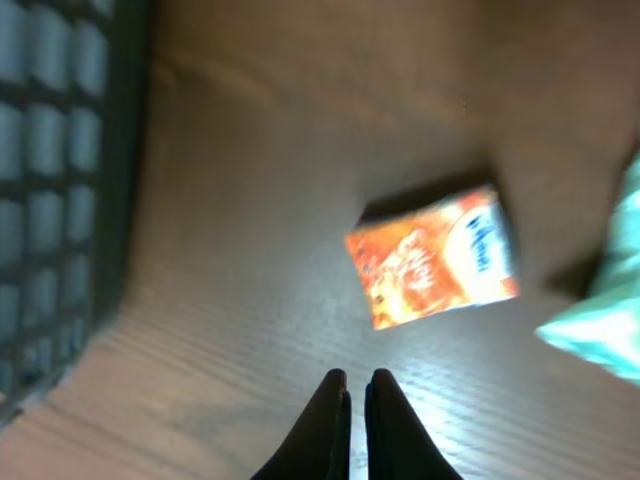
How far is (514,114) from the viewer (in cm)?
20.1

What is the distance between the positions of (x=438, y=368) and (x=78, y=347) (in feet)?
0.654

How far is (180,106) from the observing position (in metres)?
0.249

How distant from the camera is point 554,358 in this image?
0.717 ft

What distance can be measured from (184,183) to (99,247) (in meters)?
0.057

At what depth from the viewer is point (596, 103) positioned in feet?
0.621

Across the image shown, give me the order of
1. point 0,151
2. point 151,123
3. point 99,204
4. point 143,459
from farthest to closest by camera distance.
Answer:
1. point 143,459
2. point 151,123
3. point 99,204
4. point 0,151

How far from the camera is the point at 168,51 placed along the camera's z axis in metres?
0.244

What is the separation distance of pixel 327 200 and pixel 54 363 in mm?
163

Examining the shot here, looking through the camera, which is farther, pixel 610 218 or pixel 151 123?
pixel 151 123

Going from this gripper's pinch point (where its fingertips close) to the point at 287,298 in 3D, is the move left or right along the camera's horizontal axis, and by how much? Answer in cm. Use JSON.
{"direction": "left", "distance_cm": 2.5}

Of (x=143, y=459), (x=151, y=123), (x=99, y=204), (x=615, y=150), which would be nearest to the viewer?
(x=615, y=150)

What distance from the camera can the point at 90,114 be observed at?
0.207 meters

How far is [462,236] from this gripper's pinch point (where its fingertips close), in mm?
120

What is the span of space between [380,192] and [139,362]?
197 millimetres

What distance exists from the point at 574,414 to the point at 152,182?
0.890 feet

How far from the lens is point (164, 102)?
0.823ft

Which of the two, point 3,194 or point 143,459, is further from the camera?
point 143,459

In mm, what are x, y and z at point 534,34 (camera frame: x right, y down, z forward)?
(99, -95, 191)

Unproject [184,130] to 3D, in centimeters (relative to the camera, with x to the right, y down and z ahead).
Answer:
(-7.6, -6.2, 25.1)

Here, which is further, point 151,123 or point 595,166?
point 151,123

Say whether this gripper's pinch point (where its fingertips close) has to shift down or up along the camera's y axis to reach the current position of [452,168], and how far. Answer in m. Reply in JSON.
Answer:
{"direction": "up", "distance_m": 0.070}

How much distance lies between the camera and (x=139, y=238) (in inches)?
10.82

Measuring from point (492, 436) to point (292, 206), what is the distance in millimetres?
172

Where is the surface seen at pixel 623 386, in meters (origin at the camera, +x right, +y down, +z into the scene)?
(0.158, 0.076, 0.211)

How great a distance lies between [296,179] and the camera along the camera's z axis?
0.239 meters

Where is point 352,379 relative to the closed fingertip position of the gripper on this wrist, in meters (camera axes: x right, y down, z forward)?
(0.013, 0.048, 0.159)
